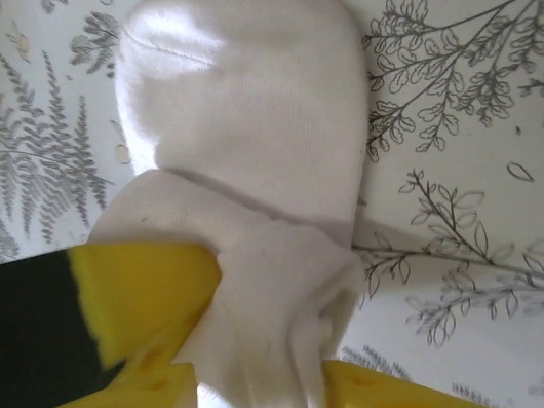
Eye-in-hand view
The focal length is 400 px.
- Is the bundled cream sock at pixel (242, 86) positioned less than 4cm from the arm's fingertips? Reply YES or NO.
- NO
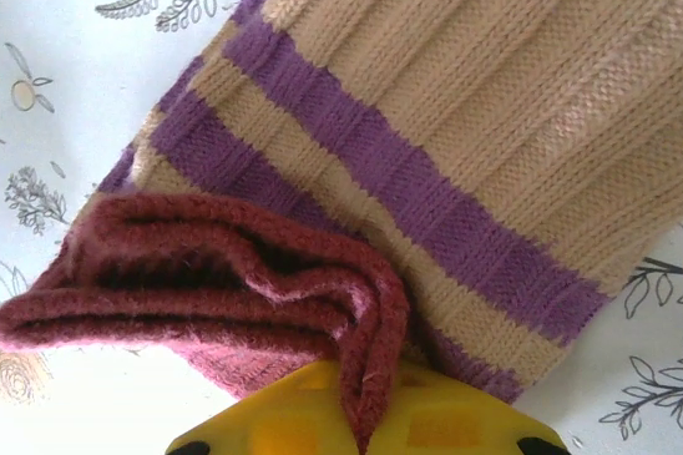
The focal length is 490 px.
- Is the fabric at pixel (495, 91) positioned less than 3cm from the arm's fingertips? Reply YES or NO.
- NO
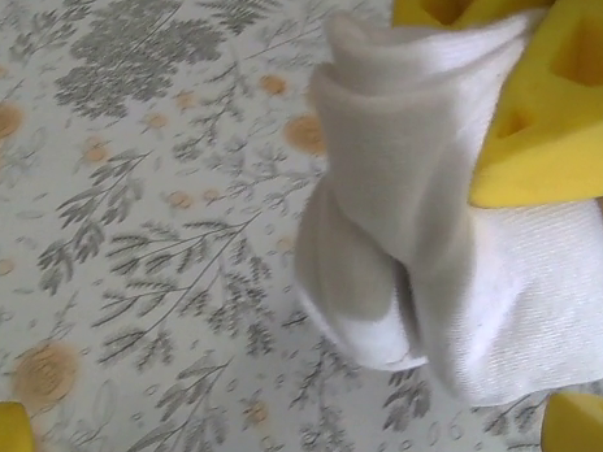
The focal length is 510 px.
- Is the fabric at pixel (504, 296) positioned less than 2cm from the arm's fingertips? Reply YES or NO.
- NO
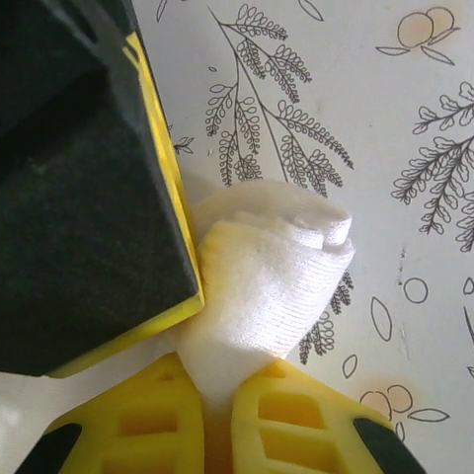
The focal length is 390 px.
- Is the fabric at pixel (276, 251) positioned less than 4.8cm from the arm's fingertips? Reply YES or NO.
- YES
